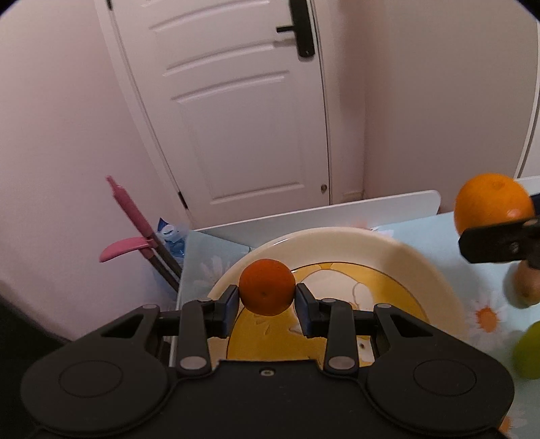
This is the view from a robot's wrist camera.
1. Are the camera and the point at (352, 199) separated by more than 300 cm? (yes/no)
No
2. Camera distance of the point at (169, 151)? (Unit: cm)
104.1 cm
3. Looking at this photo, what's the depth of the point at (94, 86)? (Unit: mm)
610 mm
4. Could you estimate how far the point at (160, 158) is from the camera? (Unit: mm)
1053 mm
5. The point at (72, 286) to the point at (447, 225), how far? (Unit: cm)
76.6 cm
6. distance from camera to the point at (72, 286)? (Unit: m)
0.496 m
